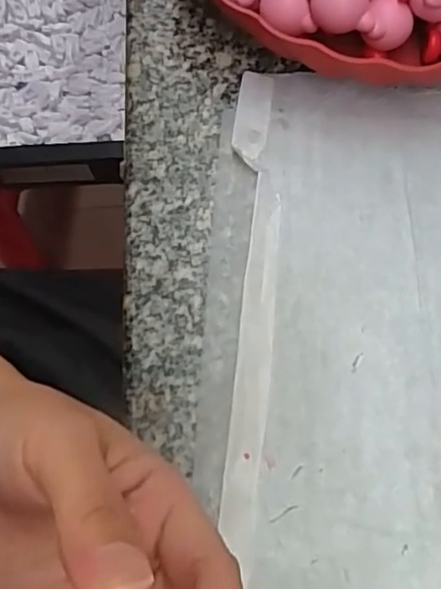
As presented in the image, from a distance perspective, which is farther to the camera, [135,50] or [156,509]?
[135,50]

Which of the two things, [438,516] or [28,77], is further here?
[28,77]

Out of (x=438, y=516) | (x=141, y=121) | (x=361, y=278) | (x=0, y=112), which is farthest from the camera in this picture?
(x=0, y=112)

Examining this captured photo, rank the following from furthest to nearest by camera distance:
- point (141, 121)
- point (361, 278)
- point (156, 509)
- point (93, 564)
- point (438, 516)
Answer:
point (141, 121) > point (361, 278) > point (438, 516) > point (156, 509) > point (93, 564)

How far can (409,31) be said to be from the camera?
27.4 cm

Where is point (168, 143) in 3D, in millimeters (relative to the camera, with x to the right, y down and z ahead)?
(-26, -76, 286)

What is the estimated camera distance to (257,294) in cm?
25.7

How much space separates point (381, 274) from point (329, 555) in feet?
0.359

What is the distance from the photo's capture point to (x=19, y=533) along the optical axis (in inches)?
8.10

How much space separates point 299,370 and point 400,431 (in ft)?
0.152

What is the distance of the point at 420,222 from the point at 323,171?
0.174 ft

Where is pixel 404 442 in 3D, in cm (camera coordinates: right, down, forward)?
(7.4, 5.7, 24.1)

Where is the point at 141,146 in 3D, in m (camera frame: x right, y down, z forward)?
(-0.040, -0.075, 0.286)

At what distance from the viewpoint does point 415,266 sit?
0.260 metres

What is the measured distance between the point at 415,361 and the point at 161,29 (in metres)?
0.220

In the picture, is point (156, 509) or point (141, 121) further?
point (141, 121)

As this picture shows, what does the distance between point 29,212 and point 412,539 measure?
2.228 ft

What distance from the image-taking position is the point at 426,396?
0.808 feet

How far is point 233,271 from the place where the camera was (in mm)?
266

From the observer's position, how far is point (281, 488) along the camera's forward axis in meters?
0.240

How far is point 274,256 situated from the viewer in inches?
10.32

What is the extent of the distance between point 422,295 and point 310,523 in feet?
0.334

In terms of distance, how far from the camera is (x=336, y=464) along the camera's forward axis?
0.241 m
